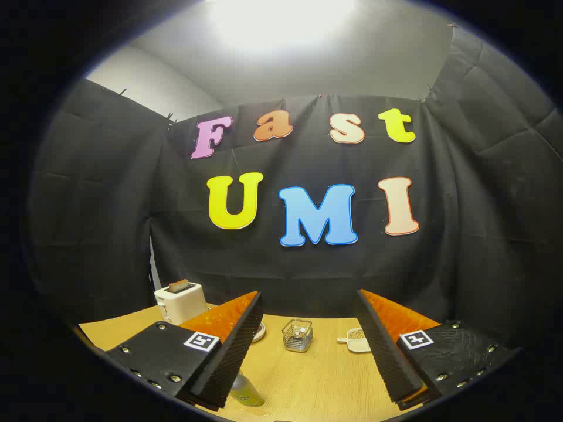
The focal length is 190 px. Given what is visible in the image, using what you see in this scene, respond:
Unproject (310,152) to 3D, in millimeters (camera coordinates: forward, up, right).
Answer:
(882, 324, 133)

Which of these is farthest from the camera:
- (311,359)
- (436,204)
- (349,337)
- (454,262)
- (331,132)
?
(331,132)

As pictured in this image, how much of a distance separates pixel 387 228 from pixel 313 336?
1.911ft

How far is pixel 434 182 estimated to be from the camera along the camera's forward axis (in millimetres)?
688

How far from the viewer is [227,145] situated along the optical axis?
3.348 ft

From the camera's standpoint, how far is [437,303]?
21.99 inches

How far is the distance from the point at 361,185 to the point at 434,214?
1.258 ft

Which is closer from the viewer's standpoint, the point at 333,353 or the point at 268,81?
the point at 333,353

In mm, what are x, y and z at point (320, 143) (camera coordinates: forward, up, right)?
(880, 385, 183)

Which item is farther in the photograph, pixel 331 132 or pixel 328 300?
pixel 331 132

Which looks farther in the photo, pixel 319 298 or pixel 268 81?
pixel 268 81

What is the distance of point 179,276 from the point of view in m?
0.967

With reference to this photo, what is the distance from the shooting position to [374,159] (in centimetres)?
79.9

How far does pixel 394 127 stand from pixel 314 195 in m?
0.624

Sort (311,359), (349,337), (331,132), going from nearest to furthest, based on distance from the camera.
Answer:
(311,359)
(349,337)
(331,132)

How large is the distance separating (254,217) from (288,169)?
303 mm

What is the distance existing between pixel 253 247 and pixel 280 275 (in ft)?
0.626

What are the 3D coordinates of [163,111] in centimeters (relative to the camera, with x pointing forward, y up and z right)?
(143.8, 118.5, -126.1)

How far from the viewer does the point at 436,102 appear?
2.165 feet

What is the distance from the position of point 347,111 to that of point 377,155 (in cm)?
35.8

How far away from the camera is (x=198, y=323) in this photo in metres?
0.088

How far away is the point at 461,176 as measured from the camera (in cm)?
57.1

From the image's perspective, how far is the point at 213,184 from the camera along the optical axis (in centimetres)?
98.6
